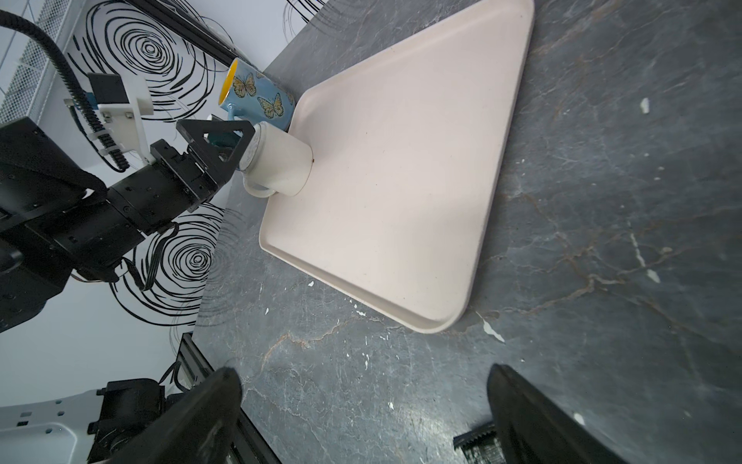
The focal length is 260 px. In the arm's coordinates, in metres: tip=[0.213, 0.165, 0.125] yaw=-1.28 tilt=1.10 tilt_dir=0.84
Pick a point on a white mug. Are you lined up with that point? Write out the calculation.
White mug: at (276, 160)
Where the gripper would land, going straight down: (487, 363)
Error right in the picture ≈ -0.221 m
Error up in the picture ≈ 0.238 m
Picture right, in the arm's axes = (cos(yaw), sin(yaw)) = (cos(-1.28), sin(-1.28)) = (0.287, -0.958)
Picture up, in the arm's axes = (-sin(yaw), cos(yaw)) = (0.958, 0.287)
Move = error right × picture right + error up × picture up = -0.221 × (0.287, -0.958) + 0.238 × (0.958, 0.287) = (0.165, 0.280) m
Goal = tip + move = (0.213, 0.165) + (0.165, 0.280) = (0.378, 0.445) m
Distance to move = √(0.165² + 0.280²) = 0.325 m
Lined up (within 0.02 m)? 0.325 ≥ 0.02, so no
